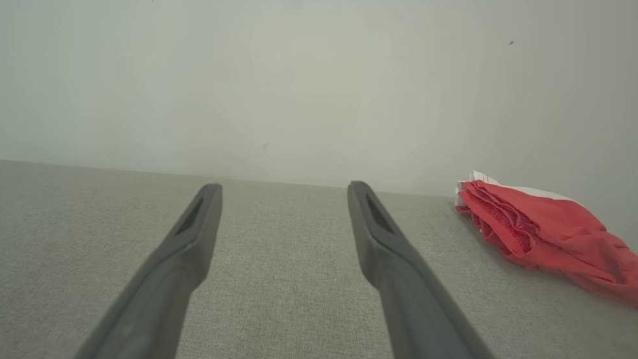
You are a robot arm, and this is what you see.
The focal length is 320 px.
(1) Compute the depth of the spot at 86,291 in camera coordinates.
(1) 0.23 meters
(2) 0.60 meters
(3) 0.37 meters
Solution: 1
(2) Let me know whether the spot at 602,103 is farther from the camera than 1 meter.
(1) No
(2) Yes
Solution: 1
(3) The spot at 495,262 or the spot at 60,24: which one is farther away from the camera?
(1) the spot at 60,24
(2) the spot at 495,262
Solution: 1
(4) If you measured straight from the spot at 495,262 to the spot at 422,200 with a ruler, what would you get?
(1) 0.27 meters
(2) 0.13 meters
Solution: 2
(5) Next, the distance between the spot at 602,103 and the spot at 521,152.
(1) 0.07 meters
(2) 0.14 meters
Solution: 2
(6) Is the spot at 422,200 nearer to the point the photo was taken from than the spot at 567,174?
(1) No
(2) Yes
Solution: 2
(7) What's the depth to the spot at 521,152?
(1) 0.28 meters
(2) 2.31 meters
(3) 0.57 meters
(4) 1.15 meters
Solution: 3
